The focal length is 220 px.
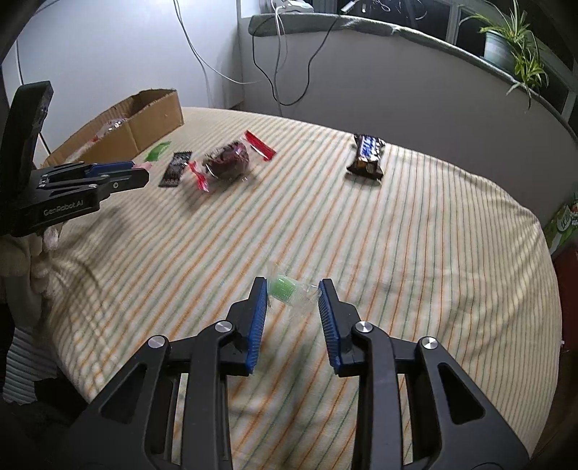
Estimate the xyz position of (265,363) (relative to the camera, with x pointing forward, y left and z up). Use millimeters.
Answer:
(117, 15, -82)

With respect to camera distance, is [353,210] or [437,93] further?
[437,93]

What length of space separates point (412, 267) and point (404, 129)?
0.503 metres

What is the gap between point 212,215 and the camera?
19.3 cm

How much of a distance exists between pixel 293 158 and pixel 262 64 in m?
0.521

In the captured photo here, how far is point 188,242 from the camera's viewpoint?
0.572 feet

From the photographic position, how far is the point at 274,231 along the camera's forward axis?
182mm

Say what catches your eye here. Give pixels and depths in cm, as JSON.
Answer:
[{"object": "round-edged table", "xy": [469, 289], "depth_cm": 13.9}]

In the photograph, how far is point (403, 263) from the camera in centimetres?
15.9

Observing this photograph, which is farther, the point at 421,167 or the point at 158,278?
the point at 421,167

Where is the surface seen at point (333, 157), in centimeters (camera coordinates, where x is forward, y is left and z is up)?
(24.5, -4.9, 8.2)

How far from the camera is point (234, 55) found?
1.750 ft

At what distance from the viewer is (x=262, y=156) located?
0.221 meters

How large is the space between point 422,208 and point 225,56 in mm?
679

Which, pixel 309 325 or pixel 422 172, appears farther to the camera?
pixel 422 172

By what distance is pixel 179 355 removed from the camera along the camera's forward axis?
6.1 cm

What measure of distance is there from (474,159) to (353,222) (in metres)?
0.549

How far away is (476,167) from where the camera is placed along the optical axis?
44.7 cm
